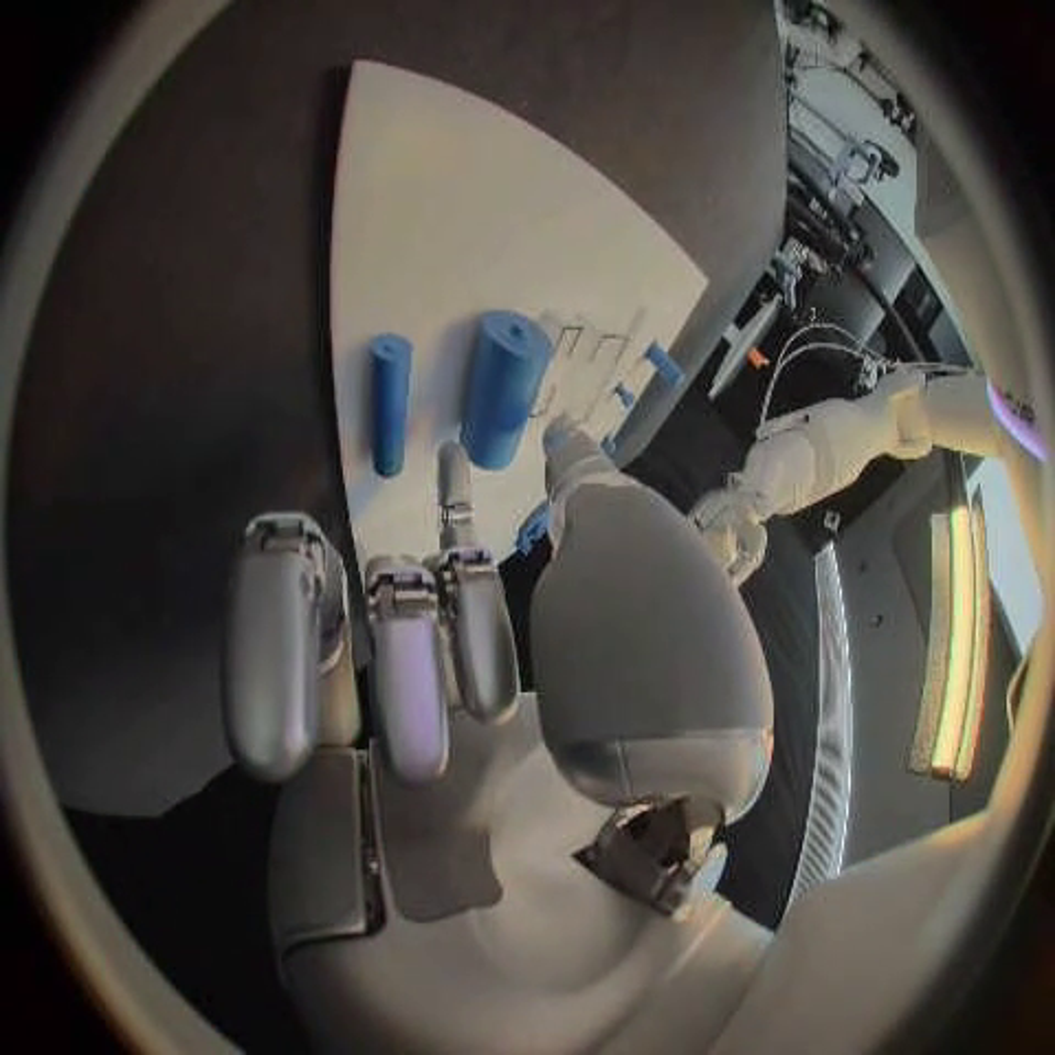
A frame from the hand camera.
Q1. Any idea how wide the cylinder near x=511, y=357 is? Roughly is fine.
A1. approx. 3 cm

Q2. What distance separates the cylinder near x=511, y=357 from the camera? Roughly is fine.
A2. approx. 11 cm

